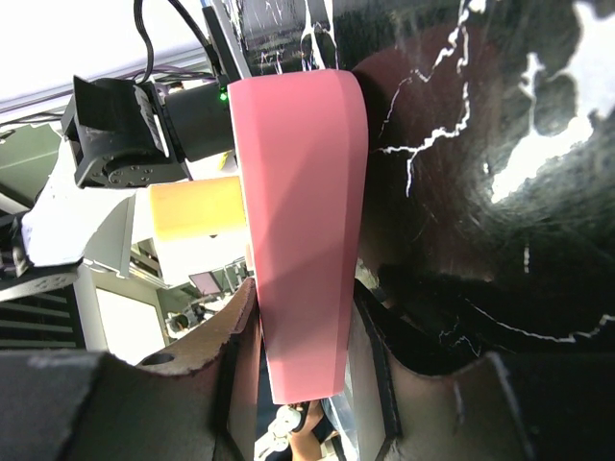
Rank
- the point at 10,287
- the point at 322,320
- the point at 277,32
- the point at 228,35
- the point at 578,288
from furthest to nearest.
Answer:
the point at 10,287
the point at 228,35
the point at 277,32
the point at 322,320
the point at 578,288

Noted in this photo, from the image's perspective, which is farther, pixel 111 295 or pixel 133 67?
pixel 111 295

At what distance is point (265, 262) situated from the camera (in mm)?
101

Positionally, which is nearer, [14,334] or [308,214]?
[308,214]

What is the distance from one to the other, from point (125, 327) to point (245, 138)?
3990 millimetres

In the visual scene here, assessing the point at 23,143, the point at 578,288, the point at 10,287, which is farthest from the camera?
the point at 23,143

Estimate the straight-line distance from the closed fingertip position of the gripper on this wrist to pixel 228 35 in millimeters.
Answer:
264

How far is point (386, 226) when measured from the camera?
0.107 metres

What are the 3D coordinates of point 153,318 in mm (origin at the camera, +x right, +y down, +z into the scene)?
(-1652, 876, 3913)

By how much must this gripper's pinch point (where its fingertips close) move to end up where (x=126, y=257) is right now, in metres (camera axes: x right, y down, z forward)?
(-0.397, 0.031, 0.658)

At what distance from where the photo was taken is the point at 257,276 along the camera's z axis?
4.15 inches

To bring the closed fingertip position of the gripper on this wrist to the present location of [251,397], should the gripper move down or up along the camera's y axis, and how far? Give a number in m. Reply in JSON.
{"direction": "down", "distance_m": 0.025}

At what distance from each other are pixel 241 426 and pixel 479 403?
0.066 m

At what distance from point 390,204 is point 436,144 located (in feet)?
0.104

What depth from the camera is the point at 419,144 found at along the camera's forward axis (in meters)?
0.073

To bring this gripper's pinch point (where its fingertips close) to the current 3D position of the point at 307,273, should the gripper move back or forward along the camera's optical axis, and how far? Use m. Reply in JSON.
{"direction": "back", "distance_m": 0.043}

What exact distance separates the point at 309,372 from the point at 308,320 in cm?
3.2

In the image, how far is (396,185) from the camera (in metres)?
0.091

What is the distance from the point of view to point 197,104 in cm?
32.1

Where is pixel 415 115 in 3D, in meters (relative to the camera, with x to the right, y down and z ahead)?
(0.020, -0.022, 0.071)

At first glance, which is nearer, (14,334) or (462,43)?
(462,43)

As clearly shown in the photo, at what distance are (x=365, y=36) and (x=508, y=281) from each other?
57 millimetres

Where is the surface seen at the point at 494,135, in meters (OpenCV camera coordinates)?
(0.026, -0.014, 0.052)

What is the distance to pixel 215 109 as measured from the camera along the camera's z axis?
12.71 inches

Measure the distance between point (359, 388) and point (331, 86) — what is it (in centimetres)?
8.0

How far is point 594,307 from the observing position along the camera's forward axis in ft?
0.150

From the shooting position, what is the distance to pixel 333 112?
0.081m
